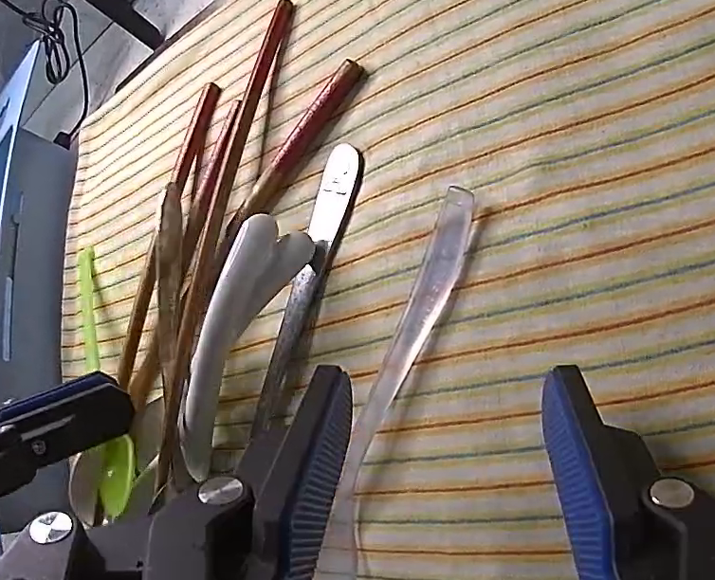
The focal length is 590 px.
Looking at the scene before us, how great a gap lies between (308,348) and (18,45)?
52.5cm

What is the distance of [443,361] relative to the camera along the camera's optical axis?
0.519 feet

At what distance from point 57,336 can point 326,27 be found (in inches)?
9.79

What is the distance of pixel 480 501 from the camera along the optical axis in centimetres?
14.4

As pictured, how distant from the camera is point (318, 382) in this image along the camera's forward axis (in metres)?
0.12

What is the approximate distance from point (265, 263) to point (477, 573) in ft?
0.37

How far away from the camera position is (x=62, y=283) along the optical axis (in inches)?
13.38

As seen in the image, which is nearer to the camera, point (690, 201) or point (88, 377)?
point (690, 201)

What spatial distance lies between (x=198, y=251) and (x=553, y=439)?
16.3cm

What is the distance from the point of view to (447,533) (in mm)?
149

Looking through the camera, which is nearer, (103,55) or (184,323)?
(184,323)

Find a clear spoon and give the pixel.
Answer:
(424, 321)

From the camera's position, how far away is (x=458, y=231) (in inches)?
6.25

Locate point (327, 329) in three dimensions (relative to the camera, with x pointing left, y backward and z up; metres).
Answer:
(0.010, -0.190, -0.013)

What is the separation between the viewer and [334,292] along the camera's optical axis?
0.624ft

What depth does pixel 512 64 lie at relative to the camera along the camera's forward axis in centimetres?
15.6

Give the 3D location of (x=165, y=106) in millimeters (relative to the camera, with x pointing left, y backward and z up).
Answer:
(104, -288, 94)

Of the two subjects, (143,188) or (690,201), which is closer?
(690,201)
